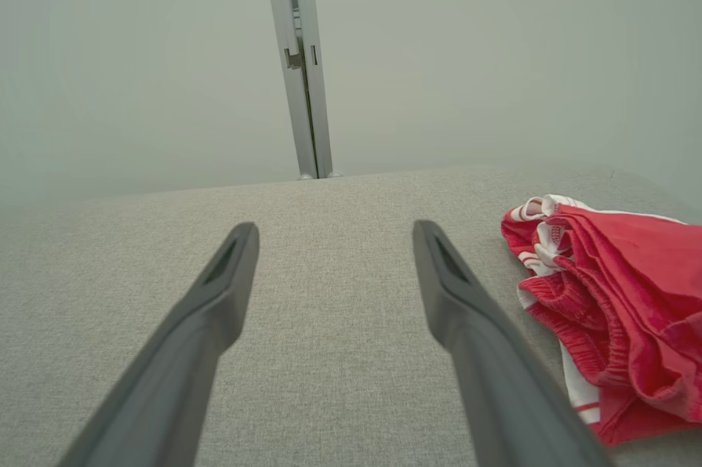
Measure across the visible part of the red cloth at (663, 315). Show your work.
Real size ~ 12.9 cm
Edges: (658, 433), (668, 219)
Size in pixels = sqrt((668 - 658)**2 + (433 - 219)**2) = 214 px
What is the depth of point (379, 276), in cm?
33.1
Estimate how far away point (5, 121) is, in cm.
80.5
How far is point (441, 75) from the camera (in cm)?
72.3
